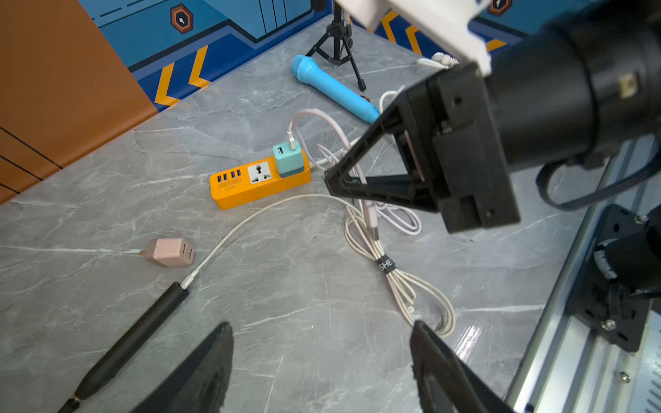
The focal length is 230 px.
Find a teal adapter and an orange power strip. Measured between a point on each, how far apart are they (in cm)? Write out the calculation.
Teal adapter: pixel (290, 165), depth ≈ 34.6 cm
Orange power strip: pixel (239, 185), depth ≈ 36.2 cm
Difference across the image ≈ 8.6 cm
Depth difference = 36.2 − 34.6 = 1.6 cm
Distance = √(difference across the image² + depth difference²) = √(8.6² + 1.6²) = 8.7 cm
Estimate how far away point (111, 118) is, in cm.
46.6
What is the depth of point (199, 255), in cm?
34.2
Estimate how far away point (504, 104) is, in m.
0.101
